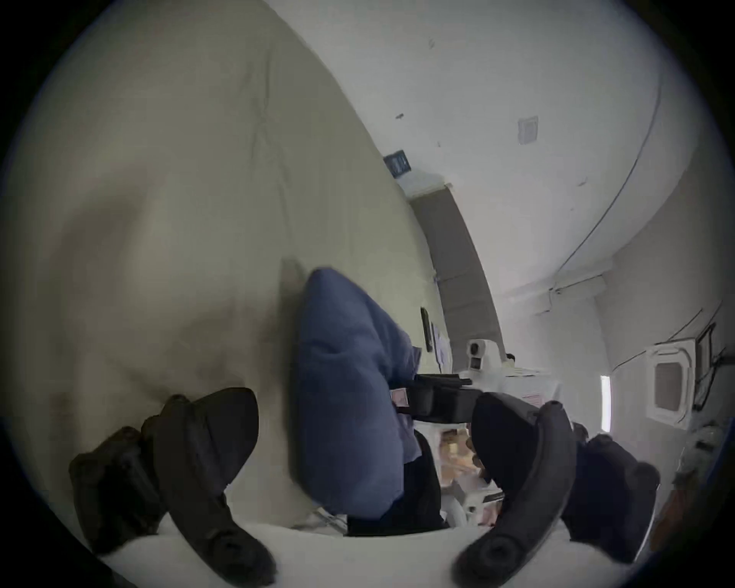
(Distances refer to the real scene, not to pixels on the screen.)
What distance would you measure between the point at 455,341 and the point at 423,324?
454mm

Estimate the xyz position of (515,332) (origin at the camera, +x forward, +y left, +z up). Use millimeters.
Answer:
(4568, -3674, -924)

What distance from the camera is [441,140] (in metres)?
1.008

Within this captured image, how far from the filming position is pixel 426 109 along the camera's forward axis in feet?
2.665

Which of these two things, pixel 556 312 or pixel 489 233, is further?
pixel 556 312

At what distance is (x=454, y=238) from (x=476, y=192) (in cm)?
64.1

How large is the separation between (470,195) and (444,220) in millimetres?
527

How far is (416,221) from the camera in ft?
4.023

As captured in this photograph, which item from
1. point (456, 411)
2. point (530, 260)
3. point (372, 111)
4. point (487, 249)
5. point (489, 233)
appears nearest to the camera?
point (456, 411)

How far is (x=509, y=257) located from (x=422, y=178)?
2042 mm

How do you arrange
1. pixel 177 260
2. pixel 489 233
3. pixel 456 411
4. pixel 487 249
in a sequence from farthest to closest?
pixel 487 249 > pixel 489 233 > pixel 456 411 > pixel 177 260

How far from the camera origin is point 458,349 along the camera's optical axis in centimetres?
99.2

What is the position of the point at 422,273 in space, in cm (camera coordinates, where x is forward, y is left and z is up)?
(83.3, -21.2, 8.3)

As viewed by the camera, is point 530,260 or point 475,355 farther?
point 530,260

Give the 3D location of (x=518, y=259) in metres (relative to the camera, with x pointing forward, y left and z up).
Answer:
(2.641, -2.175, 0.512)

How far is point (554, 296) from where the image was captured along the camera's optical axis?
426.6cm

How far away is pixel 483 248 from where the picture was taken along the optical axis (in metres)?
2.263

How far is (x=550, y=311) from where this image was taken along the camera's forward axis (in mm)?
4263

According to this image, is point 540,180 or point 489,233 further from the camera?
point 489,233

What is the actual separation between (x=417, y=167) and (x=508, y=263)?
7.620 feet

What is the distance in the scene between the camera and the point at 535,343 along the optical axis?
426.2 cm

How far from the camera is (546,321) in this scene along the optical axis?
4.268 m

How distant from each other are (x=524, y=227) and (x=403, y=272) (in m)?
2.195
